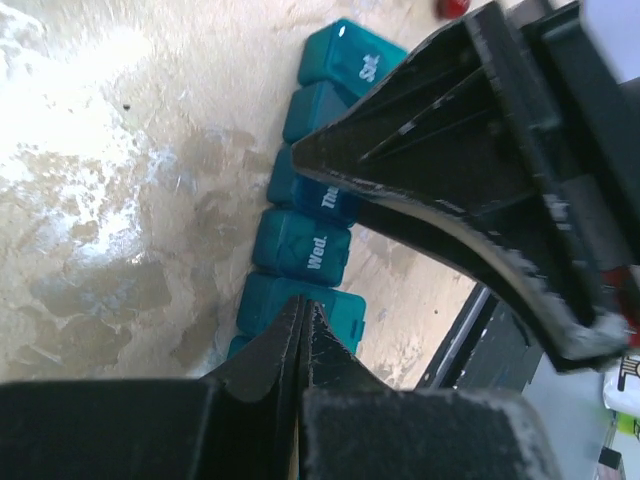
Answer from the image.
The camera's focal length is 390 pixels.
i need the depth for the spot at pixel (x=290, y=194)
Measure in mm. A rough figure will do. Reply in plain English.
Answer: Relative to the camera, the spot at pixel (x=290, y=194) sits at a depth of 160 millimetres.
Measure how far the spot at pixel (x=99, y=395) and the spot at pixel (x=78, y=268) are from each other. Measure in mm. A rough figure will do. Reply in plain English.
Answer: A straight line from the spot at pixel (x=99, y=395) to the spot at pixel (x=78, y=268) would be 115 millimetres long.
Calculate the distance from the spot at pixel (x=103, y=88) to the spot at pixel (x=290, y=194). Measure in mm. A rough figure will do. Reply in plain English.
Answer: Measured in 3D, the distance from the spot at pixel (x=103, y=88) to the spot at pixel (x=290, y=194) is 75 millimetres.
